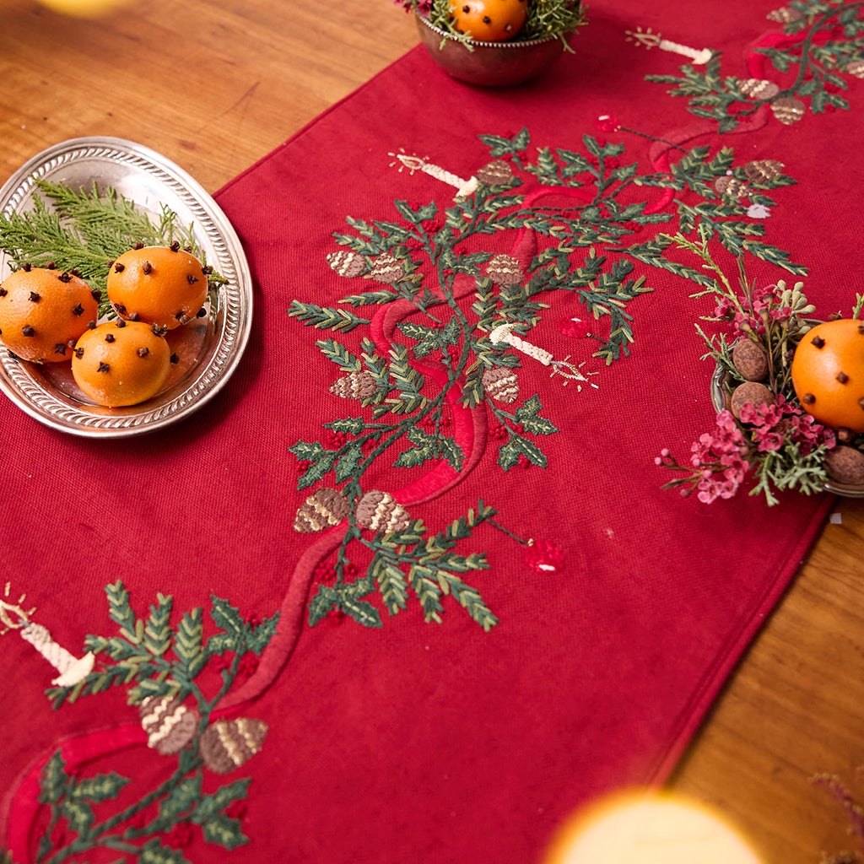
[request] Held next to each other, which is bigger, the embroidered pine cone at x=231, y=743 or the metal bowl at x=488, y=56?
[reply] metal bowl
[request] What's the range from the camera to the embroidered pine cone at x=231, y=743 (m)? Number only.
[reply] 0.616
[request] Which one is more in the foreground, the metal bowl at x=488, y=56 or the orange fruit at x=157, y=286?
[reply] orange fruit
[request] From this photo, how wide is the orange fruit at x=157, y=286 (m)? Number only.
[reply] 0.065
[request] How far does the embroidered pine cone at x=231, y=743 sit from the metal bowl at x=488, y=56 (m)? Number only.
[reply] 0.585
